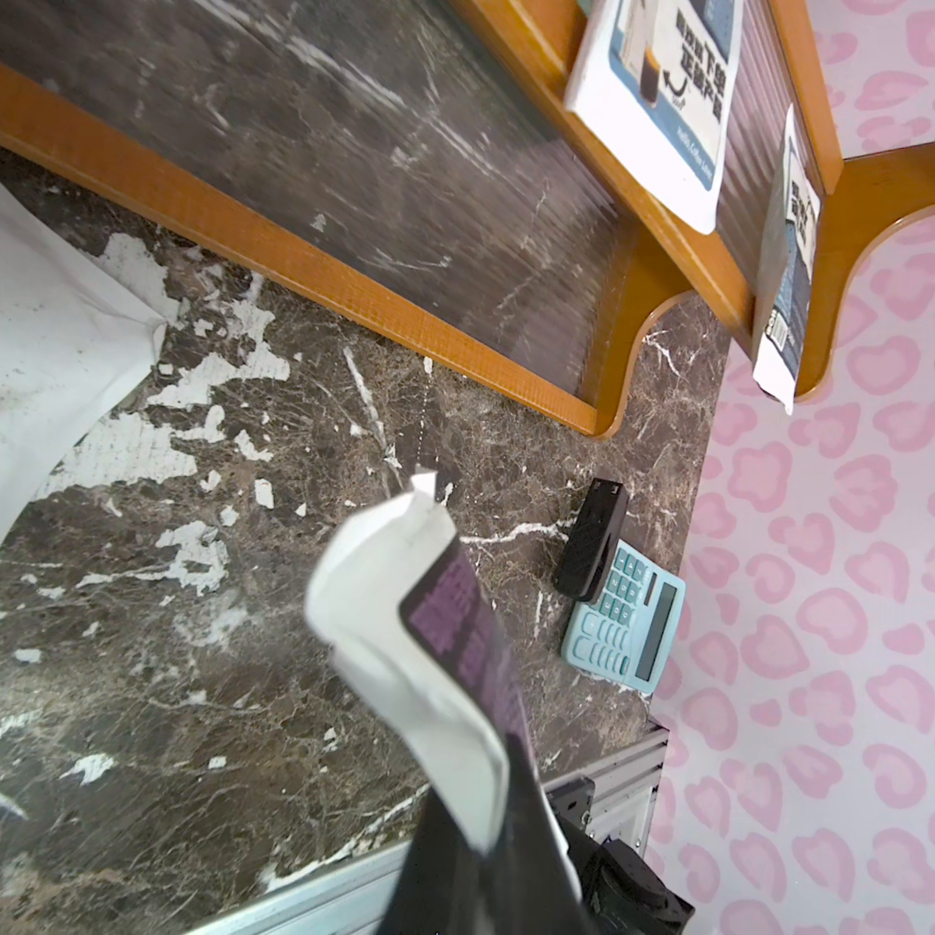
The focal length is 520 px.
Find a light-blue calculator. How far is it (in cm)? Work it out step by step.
Pixel: (619, 637)
Opposite edges: (604, 677), (647, 560)
Span in the image = √((647 − 604)² + (677 − 560)²) = 125 px
Physical span ≈ 11.8 cm
Depth = focal length × physical span ÷ span in the image = 520 × 11.8 ÷ 125 = 49.1 cm
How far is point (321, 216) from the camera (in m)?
0.256
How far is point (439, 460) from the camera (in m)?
0.339
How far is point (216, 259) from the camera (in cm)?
22.9
